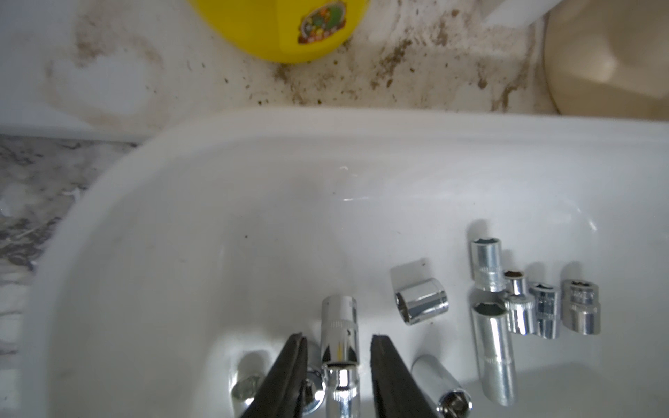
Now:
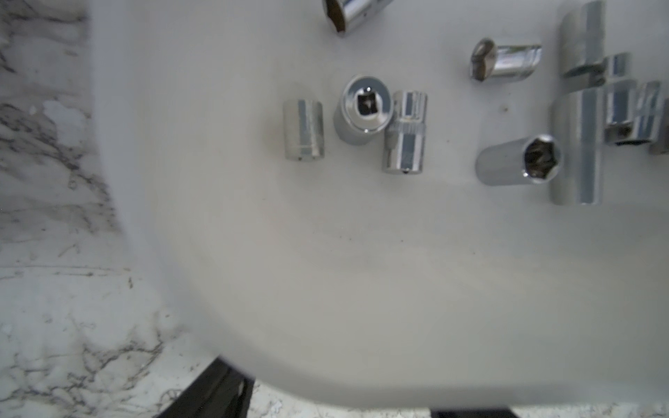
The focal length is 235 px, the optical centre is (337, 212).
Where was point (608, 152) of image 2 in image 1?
[525, 337]
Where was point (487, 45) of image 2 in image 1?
[400, 300]
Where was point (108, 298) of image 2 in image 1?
out of view
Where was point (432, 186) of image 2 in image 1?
hidden
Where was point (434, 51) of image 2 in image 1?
[360, 300]
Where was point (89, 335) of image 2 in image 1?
out of view
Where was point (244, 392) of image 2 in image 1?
on the gripper
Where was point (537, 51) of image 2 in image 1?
[446, 301]
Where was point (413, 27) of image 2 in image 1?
[339, 287]
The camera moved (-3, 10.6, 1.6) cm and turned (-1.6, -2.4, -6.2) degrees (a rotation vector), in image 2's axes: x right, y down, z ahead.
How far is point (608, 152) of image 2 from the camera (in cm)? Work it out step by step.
In image 1: (525, 337)
Lens distortion: small, but non-square pixels can throw off triangulation
Depth by eye ~ 12.0 cm
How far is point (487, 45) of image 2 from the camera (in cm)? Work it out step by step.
In image 1: (400, 300)
Lens distortion: small, but non-square pixels can throw off triangulation
Depth by eye ~ 9.8 cm
